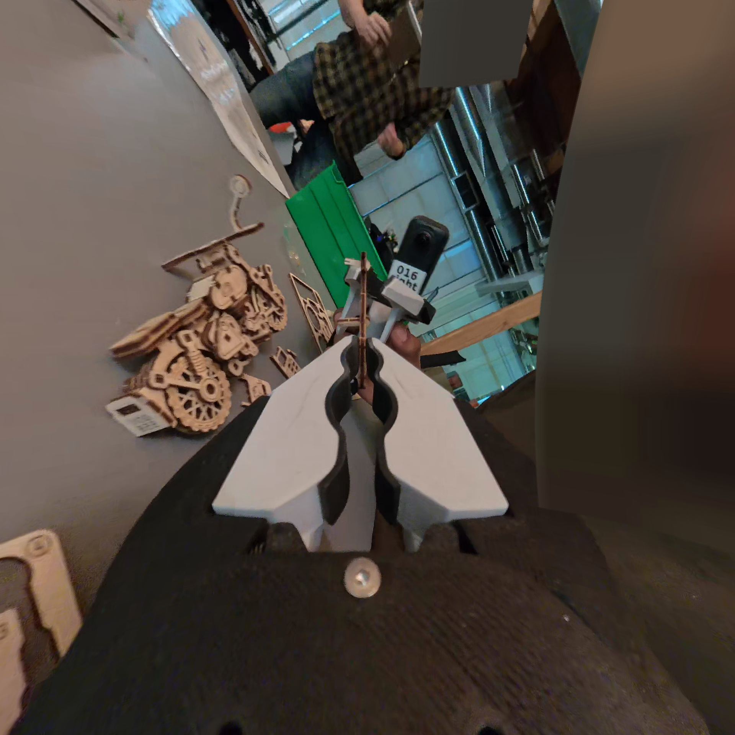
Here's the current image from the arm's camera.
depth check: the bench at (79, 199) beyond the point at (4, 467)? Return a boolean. True
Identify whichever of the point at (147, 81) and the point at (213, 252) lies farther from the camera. point at (147, 81)
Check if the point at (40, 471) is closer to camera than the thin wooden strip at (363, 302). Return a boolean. True
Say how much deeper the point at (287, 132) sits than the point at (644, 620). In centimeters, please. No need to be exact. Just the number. 307
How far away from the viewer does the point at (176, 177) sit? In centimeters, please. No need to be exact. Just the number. 22
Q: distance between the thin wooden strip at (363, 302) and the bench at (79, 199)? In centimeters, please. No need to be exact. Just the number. 13
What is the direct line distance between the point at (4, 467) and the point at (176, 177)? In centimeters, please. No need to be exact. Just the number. 22
